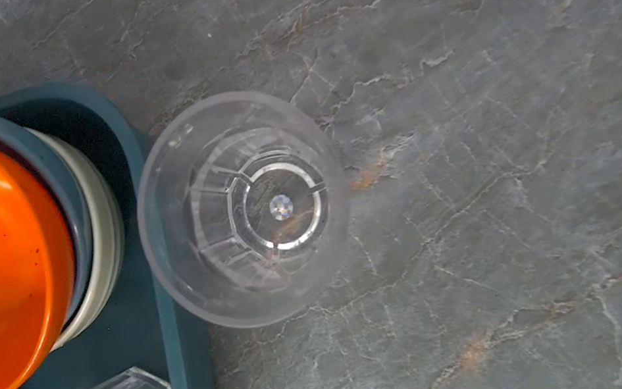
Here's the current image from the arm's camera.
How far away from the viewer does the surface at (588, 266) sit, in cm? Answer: 23.6
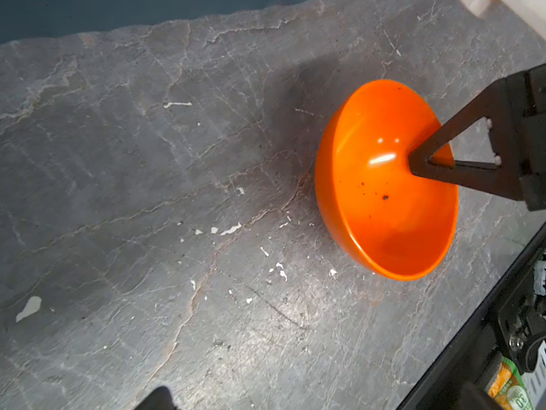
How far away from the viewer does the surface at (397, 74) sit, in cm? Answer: 28.9
